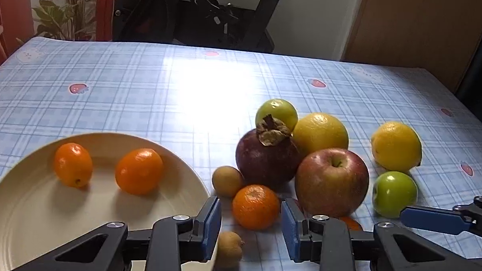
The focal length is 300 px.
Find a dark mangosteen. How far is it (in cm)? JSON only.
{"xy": [266, 157], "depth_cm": 25.2}
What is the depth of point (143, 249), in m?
0.091
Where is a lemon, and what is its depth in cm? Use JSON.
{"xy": [395, 145], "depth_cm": 30.3}
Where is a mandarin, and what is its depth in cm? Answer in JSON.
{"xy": [256, 206], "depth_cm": 22.9}
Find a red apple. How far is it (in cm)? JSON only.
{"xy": [332, 182], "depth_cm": 22.9}
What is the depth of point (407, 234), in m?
0.086
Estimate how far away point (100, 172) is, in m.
0.250
